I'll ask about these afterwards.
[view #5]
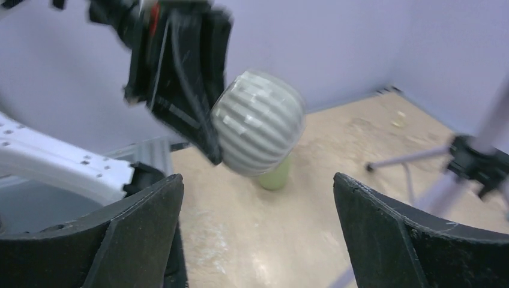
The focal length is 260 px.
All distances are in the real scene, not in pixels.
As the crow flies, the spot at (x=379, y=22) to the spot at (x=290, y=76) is 290mm.
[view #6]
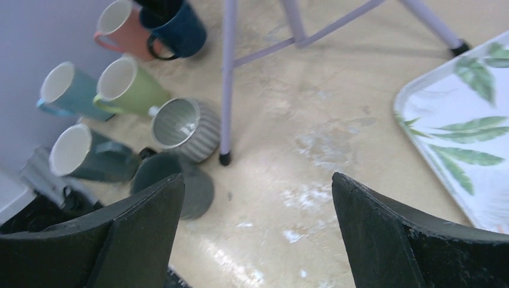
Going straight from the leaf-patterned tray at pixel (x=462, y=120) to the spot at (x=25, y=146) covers 824mm.
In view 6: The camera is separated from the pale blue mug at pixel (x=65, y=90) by 453mm.
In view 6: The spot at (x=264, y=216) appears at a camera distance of 371mm.
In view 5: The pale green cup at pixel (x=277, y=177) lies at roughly 534mm from the camera.
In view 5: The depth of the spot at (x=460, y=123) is 669mm.
